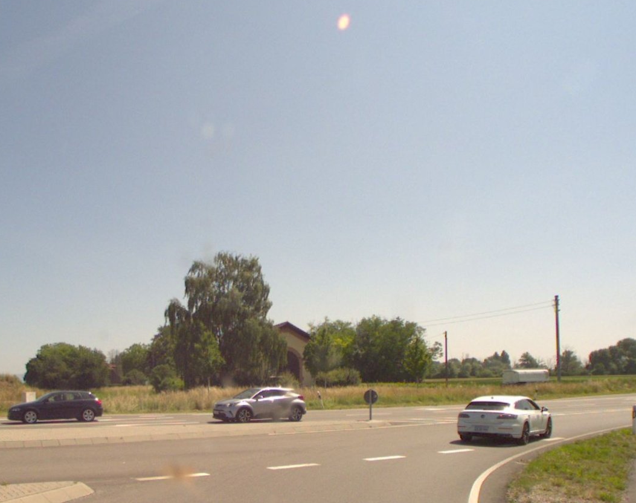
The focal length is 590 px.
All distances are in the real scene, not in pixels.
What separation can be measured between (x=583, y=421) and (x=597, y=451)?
12.6 meters

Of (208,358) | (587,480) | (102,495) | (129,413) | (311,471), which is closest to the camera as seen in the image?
(102,495)

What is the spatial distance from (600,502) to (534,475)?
1923mm

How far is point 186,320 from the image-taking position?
212ft

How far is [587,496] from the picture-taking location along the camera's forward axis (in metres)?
10.3

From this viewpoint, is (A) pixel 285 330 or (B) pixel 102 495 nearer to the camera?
(B) pixel 102 495

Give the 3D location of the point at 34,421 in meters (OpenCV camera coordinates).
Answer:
(-11.94, 6.76, 22.35)

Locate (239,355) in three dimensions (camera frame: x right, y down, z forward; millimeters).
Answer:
(-8070, 10212, 60437)

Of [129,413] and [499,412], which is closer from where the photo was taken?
[499,412]

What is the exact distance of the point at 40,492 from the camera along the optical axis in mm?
7016

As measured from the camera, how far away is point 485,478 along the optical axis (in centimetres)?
1140

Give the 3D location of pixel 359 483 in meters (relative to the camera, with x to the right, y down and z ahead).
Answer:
(0.75, 3.92, 10.16)

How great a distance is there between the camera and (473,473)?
11990 mm

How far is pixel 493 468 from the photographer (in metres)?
13.0

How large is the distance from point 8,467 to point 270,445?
7.58m

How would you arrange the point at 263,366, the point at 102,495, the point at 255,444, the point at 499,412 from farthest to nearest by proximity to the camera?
the point at 263,366
the point at 499,412
the point at 255,444
the point at 102,495

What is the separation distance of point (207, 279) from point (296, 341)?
52.9ft

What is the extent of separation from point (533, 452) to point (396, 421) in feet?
34.7

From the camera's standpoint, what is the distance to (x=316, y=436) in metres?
19.3

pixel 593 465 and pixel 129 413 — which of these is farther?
pixel 129 413

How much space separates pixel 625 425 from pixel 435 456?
48.4ft

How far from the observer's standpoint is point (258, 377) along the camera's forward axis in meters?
62.3

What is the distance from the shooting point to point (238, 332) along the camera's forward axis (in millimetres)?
60165
